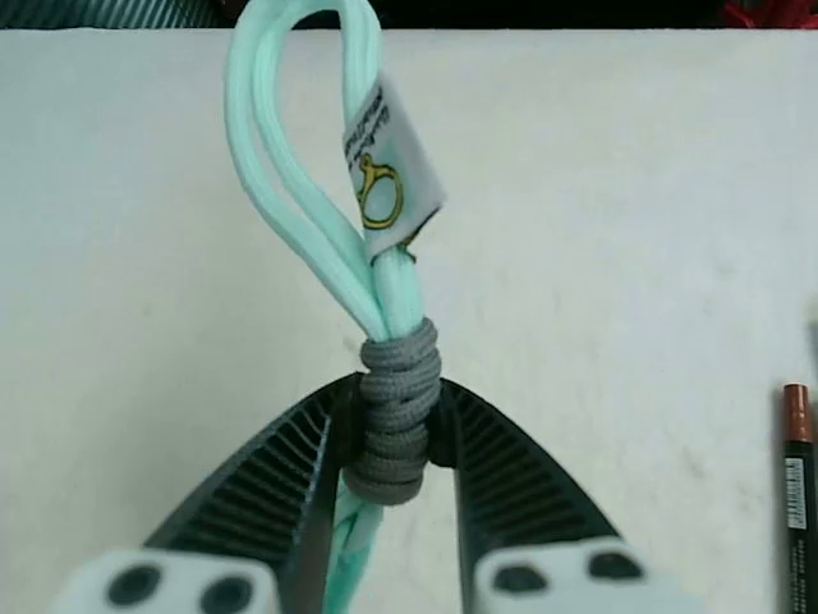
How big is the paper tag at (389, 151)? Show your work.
Actual size ≈ 3.2 cm
Edge pixels: (374, 86), (410, 241)
Size in pixels = √((410 - 374)² + (241 - 86)²) = 159 px
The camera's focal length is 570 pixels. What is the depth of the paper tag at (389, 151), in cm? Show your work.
Distance = focal length · actual size / size in pixels = 570 · 3.2 / 159 = 11.5 cm
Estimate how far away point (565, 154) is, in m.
0.309
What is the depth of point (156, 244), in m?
0.316
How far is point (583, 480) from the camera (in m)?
0.257
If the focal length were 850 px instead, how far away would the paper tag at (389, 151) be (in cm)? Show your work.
Distance = focal length · actual size / size in pixels = 850 · 3.2 / 159 = 17.1 cm
